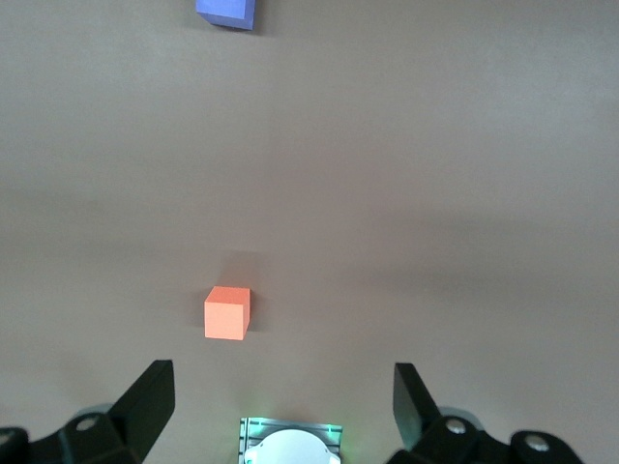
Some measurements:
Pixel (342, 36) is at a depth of 0.51 m.
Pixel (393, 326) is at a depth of 0.65 m.
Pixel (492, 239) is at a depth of 0.60 m.
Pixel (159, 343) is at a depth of 0.67 m.
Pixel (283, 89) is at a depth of 0.53 m.
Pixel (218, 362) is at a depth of 0.68 m.
